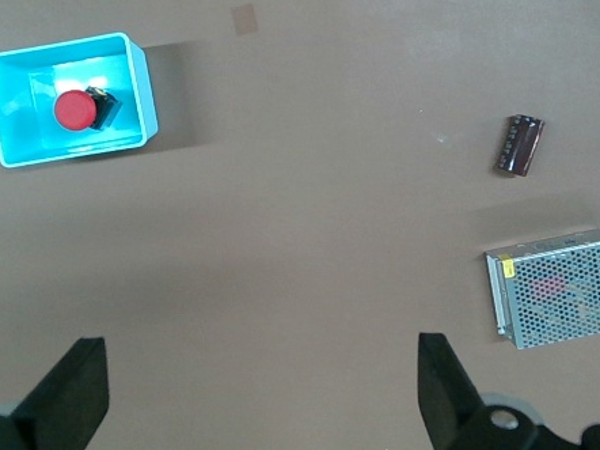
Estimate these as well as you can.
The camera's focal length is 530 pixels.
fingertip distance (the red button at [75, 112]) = 39 cm
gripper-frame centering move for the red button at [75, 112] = 20 cm left, 7 cm up
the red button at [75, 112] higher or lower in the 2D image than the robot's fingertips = higher
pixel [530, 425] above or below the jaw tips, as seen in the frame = below
